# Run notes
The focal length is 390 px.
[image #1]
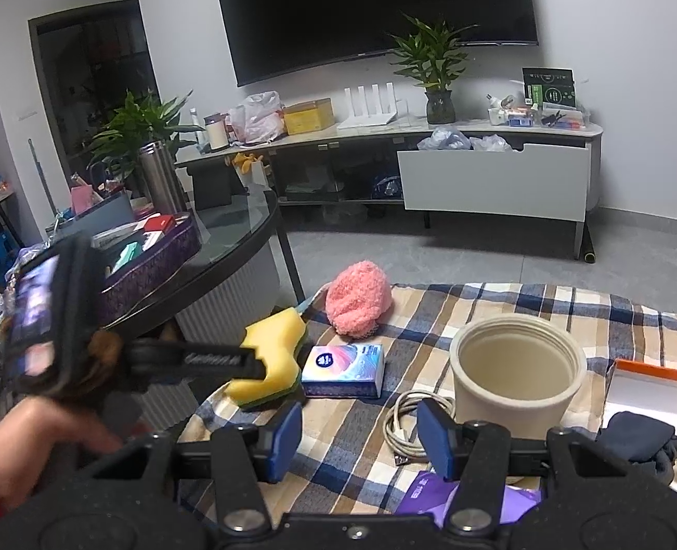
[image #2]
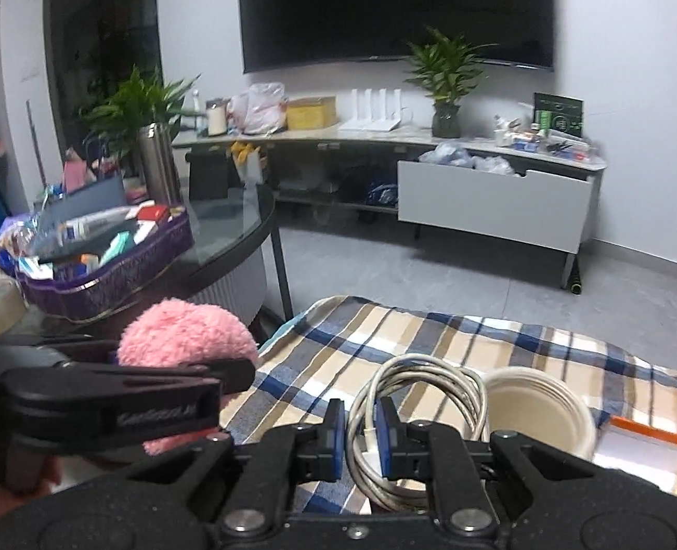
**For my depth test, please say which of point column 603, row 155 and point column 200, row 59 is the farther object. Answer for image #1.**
point column 200, row 59

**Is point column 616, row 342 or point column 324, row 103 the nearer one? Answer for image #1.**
point column 616, row 342

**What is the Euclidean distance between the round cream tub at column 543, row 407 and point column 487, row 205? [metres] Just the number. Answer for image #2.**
1.0

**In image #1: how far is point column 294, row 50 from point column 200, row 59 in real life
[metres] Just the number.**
0.7

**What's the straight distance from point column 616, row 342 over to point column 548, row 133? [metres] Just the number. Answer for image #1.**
0.9

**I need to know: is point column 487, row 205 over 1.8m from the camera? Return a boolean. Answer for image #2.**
false

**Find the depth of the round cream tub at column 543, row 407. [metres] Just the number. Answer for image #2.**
0.2

